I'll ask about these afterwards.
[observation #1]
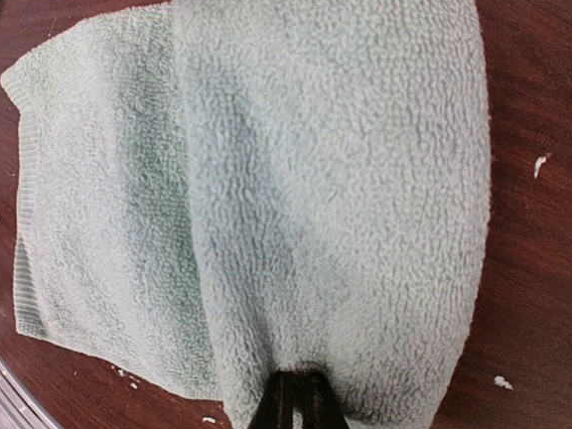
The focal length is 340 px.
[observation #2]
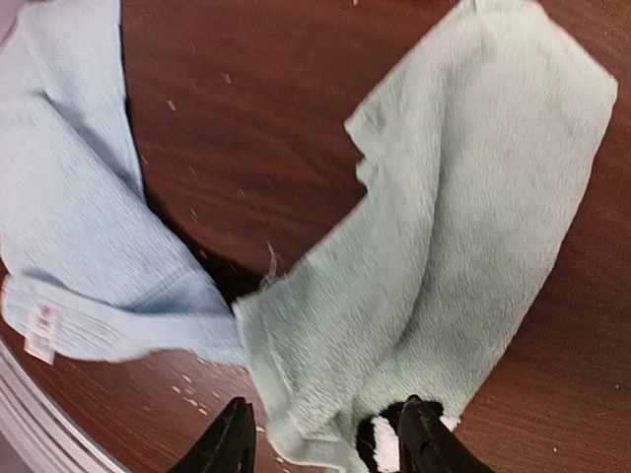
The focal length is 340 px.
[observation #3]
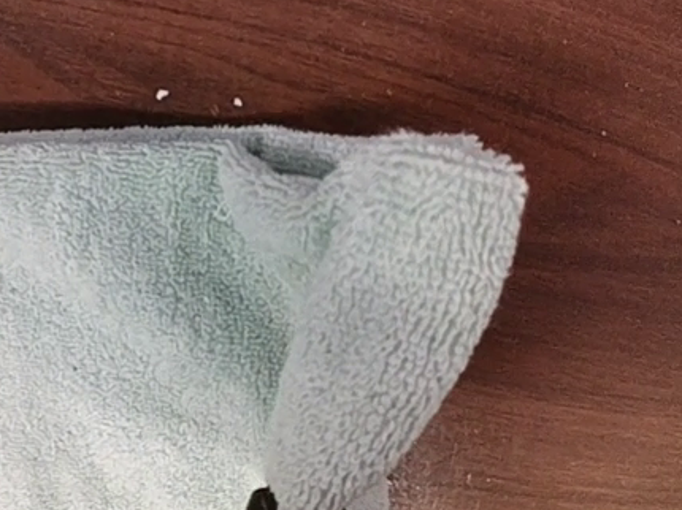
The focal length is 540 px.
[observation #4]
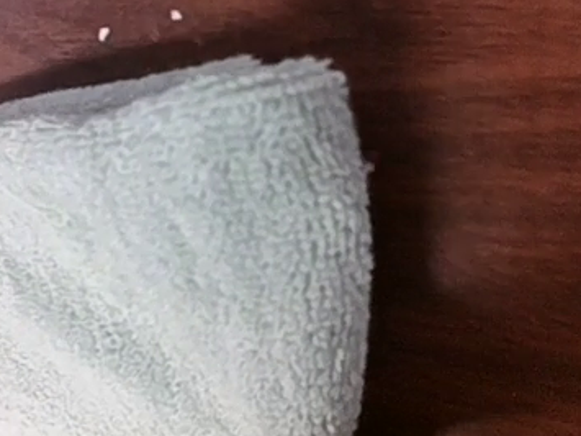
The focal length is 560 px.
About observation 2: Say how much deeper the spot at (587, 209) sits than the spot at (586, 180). Around 2.5 cm deeper.
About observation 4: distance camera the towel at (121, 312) That's 11.2 cm.
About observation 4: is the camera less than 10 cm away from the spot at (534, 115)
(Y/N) Y
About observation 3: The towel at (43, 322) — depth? The towel at (43, 322) sits about 12.8 cm away.
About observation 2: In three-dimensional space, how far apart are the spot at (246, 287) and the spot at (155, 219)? roughly 7.6 cm
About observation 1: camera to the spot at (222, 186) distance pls 7.7 cm or so.
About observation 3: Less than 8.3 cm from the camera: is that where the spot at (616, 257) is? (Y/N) N
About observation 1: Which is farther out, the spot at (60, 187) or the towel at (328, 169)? The spot at (60, 187) is further away.
